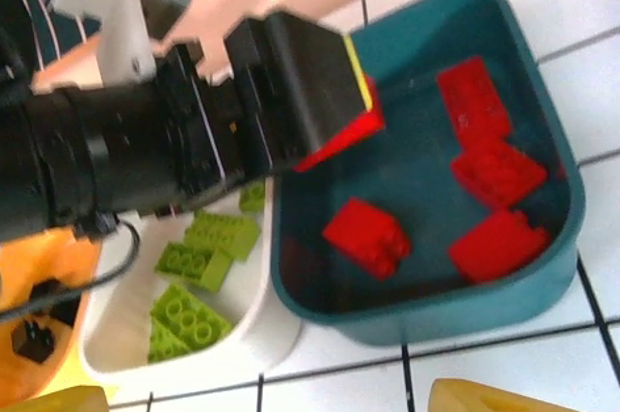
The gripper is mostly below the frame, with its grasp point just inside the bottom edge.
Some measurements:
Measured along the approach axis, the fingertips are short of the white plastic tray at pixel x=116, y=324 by 25.4 cm.
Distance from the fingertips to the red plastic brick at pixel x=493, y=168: 26.7 cm.
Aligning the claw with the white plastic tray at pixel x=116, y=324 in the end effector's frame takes 11.0 cm to the left and 18.0 cm down.
